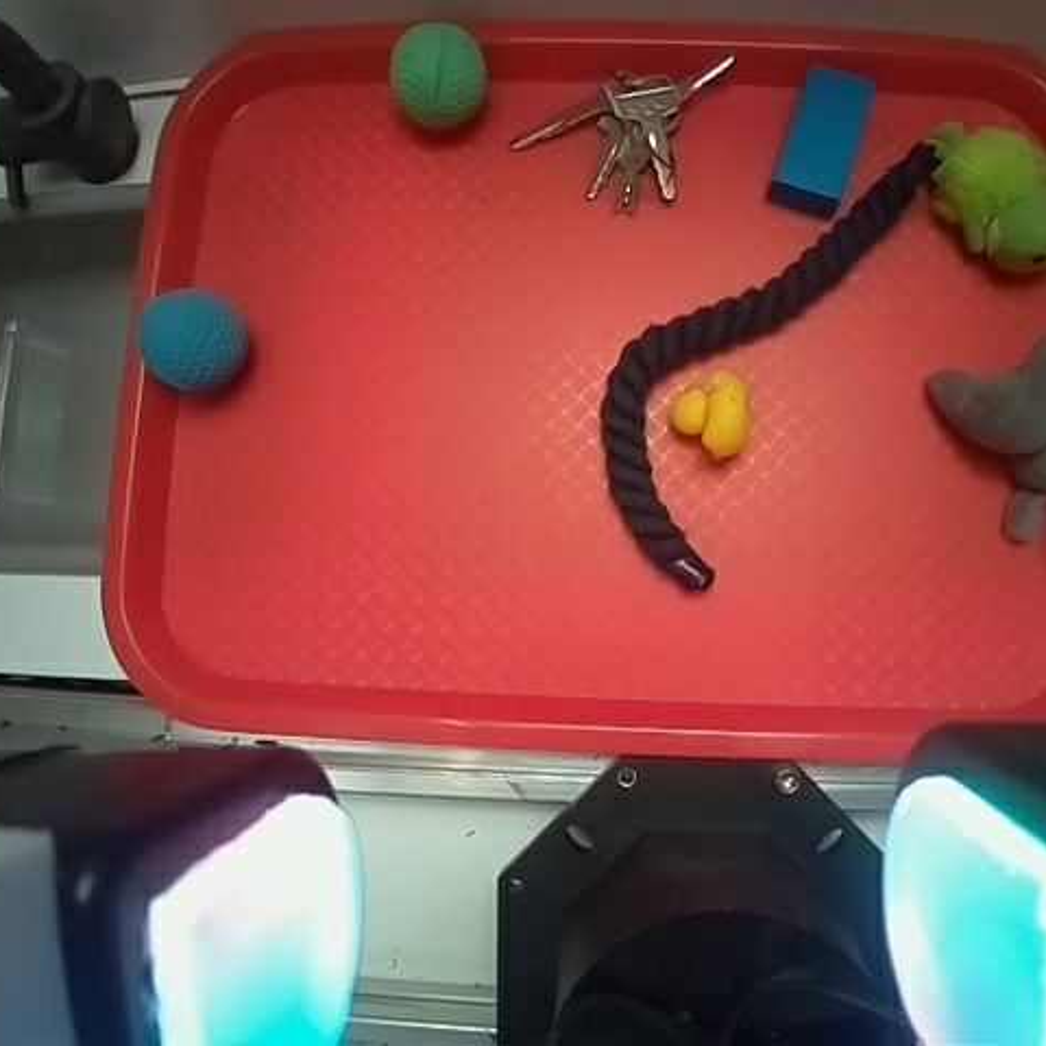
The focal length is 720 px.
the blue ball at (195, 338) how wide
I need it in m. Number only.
0.044
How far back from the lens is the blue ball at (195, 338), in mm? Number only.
286
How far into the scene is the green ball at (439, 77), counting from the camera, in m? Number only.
0.299
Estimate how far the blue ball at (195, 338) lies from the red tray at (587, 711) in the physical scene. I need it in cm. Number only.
22.0
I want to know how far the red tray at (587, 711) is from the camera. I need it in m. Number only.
0.288
